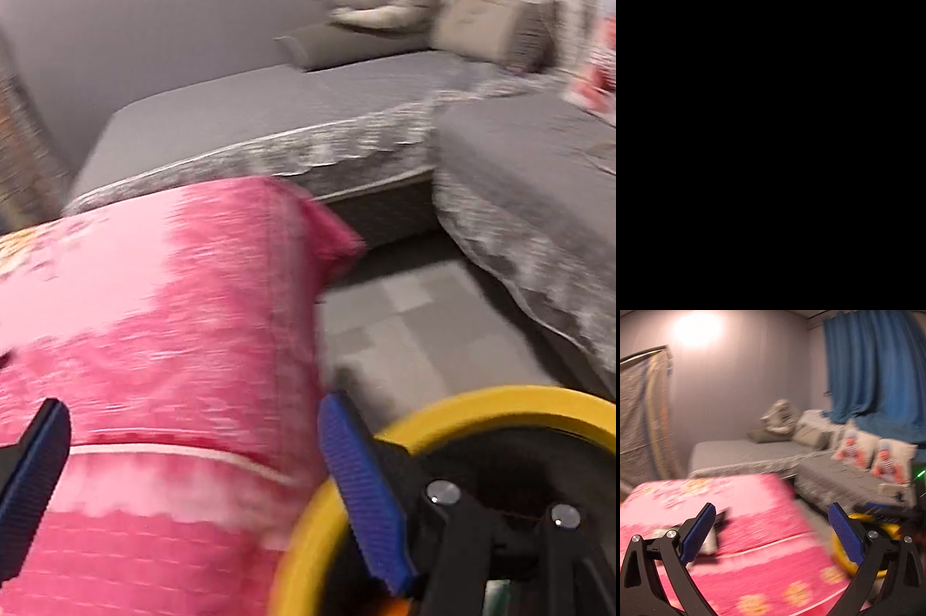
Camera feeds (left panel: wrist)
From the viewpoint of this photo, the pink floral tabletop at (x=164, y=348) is 32.9 cm away.
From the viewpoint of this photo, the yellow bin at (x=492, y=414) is 28.3 cm away.
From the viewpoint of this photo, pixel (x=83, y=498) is 23.2 cm away.
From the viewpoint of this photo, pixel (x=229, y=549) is 22.9 cm away.
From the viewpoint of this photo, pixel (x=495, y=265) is 92.7 cm away.
